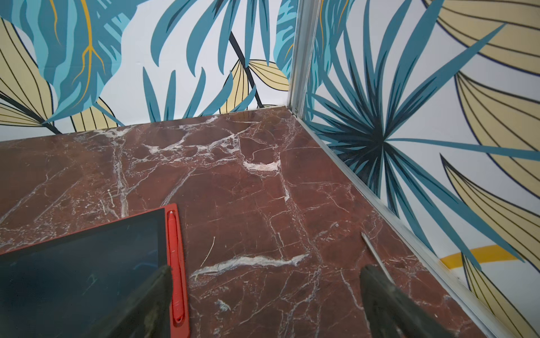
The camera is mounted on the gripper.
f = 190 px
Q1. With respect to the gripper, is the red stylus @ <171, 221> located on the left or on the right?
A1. Left.

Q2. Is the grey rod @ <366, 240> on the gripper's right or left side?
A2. Right.

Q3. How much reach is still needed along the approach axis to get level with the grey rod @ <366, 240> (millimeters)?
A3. Approximately 110 mm.

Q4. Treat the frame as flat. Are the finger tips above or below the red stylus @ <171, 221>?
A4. Below.

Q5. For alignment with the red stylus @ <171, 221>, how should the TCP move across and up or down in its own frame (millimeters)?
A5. 120 mm left; 77 mm down.

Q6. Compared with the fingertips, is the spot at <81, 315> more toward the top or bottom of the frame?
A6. Bottom.

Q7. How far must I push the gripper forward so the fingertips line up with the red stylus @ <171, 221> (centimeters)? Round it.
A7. Approximately 12 cm.

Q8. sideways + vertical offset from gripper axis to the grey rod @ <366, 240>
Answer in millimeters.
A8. 123 mm right; 92 mm down.

